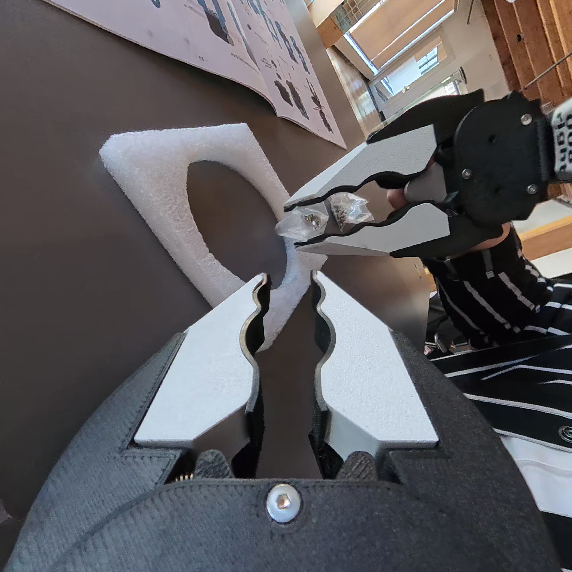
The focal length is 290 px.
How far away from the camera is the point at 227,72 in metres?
0.23

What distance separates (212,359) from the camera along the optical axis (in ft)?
0.28

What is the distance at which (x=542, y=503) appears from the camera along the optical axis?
0.17 metres

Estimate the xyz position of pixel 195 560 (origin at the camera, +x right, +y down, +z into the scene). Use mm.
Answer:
(-14, 42, 42)

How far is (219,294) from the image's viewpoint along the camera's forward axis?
5.66 inches

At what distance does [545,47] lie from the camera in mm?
5128

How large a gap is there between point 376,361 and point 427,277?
669mm

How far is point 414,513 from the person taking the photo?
4.6 centimetres

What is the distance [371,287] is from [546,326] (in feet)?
0.64

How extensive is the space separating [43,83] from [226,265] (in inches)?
4.04

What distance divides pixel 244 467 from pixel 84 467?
3.29 inches

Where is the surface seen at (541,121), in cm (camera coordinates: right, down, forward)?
(15.0, -9.5, 17.2)

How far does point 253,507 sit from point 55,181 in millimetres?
128

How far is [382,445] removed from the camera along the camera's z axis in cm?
6.0

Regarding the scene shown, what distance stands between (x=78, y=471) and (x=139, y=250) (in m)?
0.09

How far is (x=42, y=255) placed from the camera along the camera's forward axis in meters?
0.10

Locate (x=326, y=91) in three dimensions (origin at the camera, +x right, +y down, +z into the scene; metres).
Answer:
(0.067, -0.314, 0.491)

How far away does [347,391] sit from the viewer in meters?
0.07
